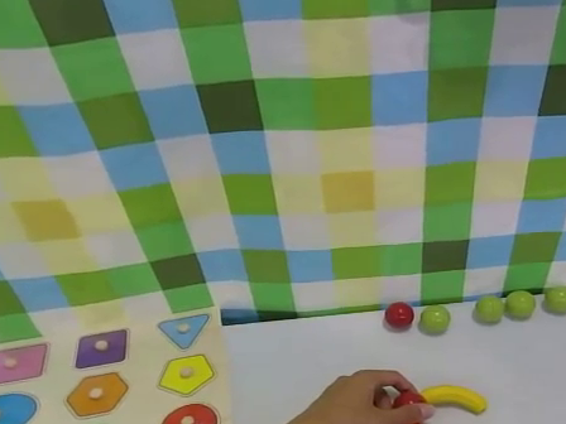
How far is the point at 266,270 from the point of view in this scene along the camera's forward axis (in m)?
0.698

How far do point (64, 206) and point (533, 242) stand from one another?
1.651ft

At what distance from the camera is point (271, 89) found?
55.8 cm

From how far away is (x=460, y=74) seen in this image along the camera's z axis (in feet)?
1.722

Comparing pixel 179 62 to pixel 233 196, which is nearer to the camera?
pixel 179 62

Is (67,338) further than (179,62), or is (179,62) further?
(67,338)

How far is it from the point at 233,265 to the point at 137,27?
0.296 meters

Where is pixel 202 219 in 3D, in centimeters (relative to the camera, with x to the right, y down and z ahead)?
(-8.5, 1.0, 66.1)

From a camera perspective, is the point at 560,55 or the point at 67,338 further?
the point at 67,338

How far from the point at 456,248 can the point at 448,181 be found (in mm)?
102

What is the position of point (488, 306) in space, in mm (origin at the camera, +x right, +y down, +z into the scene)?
(240, 121, 663)

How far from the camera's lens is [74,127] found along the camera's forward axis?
0.576 metres

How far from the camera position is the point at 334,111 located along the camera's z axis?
0.557m

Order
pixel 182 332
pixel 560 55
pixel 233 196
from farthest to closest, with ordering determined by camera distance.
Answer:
pixel 182 332, pixel 233 196, pixel 560 55

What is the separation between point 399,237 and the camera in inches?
25.21

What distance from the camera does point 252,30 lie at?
0.526 m

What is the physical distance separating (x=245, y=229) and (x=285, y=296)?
11.7 cm

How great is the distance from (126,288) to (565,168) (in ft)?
1.672

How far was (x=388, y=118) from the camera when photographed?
0.553 metres

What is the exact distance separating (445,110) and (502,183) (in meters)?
0.112

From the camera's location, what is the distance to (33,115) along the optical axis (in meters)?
0.568

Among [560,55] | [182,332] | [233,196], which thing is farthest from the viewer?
[182,332]

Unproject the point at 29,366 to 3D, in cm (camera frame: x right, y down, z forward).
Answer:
(-29.0, 19.9, 70.6)
